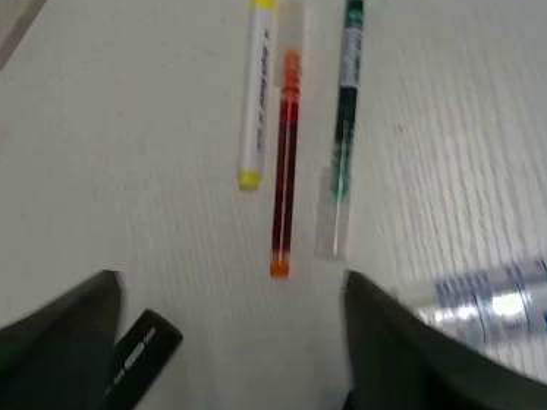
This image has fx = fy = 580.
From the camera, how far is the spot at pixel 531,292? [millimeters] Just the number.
234
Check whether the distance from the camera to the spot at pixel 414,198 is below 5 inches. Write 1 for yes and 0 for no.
0
